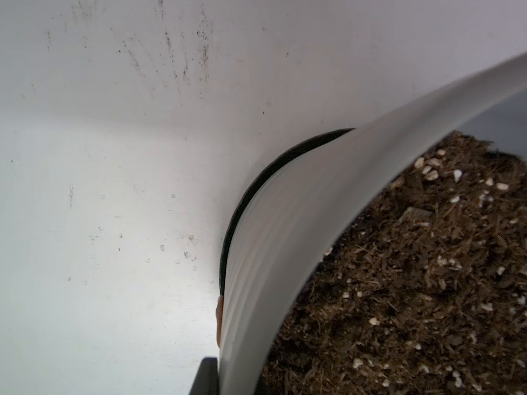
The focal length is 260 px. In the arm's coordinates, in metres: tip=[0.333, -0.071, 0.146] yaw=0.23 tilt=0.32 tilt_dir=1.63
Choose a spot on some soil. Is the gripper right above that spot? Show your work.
Soil: at (429, 355)
Spot straight below the gripper: (231, 369)
Gap right in the image ≈ 0.098 m
Gap up in the image ≈ -0.016 m, after correcting for the viewing angle (in raw pixels, the point is above the landing spot)
Image right, in the arm's axes = (cos(yaw), sin(yaw)) = (cos(0.23), sin(0.23)) = (0.974, 0.228)
Image up, in the arm's axes = (-sin(yaw), cos(yaw)) = (-0.228, 0.974)
Move = gap right × image right + gap up × image up = 0.098 × (0.974, 0.228) + (-0.016) × (-0.228, 0.974) = (0.099, 0.007) m
New position = tip + move = (0.333, -0.071) + (0.099, 0.007) = (0.432, -0.064) m
Length of the move = √(0.099² + 0.007²) = 0.099 m
Lined up (within 0.02 m)? 0.099 ≥ 0.02, so no
